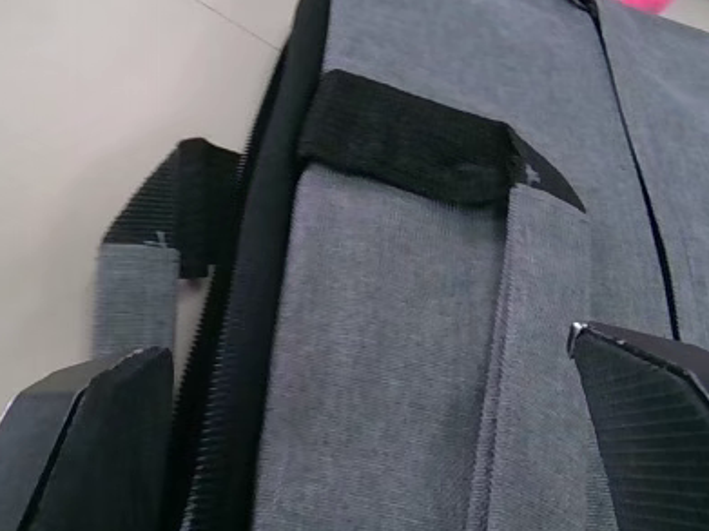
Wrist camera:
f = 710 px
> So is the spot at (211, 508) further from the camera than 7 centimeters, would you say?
yes
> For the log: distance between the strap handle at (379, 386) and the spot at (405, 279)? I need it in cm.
2.4
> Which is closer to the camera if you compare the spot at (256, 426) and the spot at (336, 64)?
spot at (256, 426)
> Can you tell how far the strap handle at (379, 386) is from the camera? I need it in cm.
11.9
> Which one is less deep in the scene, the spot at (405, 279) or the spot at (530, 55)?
spot at (405, 279)
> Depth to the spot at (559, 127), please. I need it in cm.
18.7
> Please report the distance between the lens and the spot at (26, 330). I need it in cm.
14.4
